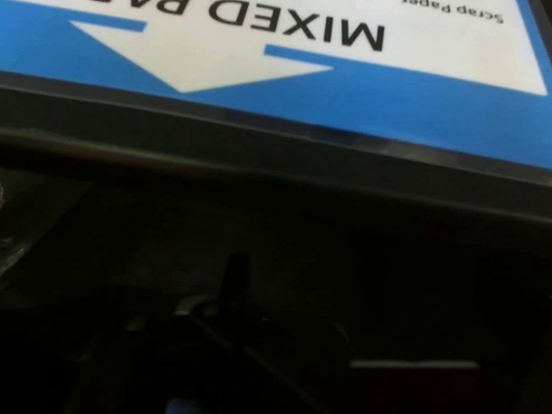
Which is closest to the camera between the spot at [536, 43] and the spot at [528, 191]?
=> The spot at [528, 191]
What distance separates the spot at [514, 128] from the camera?
=> 15.1 cm
What's the z-distance of the spot at [12, 240] from the camera?
=> 28.7 cm
